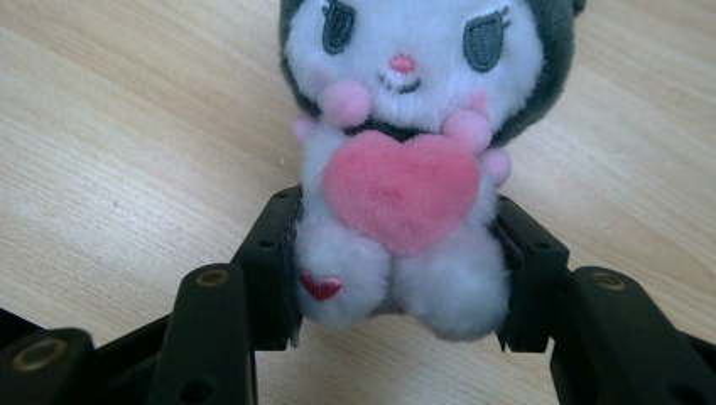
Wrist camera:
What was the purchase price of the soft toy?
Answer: The purchase price of the soft toy cannot be determined from the photo.
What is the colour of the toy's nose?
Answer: Pink
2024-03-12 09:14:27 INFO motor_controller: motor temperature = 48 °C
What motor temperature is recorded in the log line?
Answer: 48 °C
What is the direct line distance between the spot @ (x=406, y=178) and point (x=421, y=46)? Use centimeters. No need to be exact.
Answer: 2 cm
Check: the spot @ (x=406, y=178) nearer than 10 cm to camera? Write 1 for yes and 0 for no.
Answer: 1
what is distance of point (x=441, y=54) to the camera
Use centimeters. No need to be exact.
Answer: 6 cm
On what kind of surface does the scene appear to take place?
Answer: The scene appears to take place over a light surface with a wood-grain pattern.
